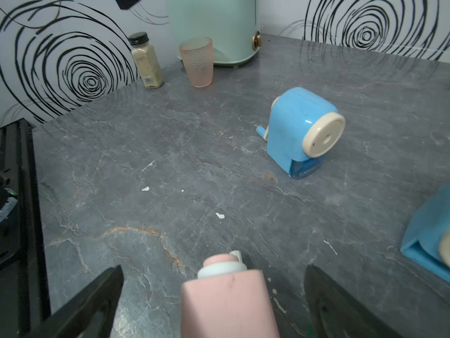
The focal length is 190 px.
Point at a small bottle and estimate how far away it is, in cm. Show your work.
Position in the image: (144, 57)
Edge pixels: (135, 64), (156, 57)
Size in pixels = √((156 − 135)² + (64 − 57)²) = 22 px
Physical size ≈ 5.1 cm
Depth = focal length × physical size ÷ size in pixels = 190 × 5.1 ÷ 22 = 44.0 cm
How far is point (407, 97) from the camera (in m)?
0.312
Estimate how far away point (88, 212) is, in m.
0.260
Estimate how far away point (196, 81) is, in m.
0.437
